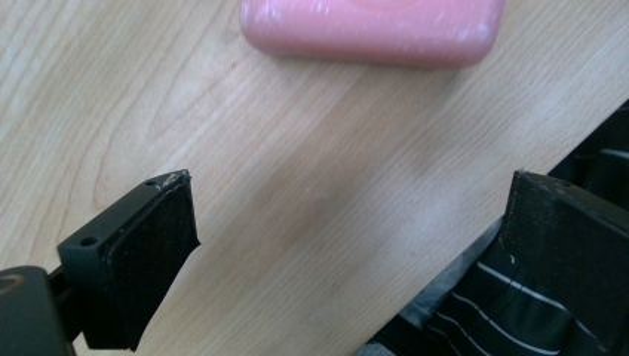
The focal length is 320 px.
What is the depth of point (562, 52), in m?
0.12
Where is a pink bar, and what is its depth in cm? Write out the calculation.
Position in the image: (371, 28)
Edge pixels: (244, 34), (497, 34)
Size in the image = 497 - 244 = 253 px
Actual size ≈ 7.4 cm
Distance = focal length * actual size / size in the image = 320 * 7.4 / 253 = 9.4 cm
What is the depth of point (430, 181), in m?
0.13
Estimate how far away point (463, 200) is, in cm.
12.9
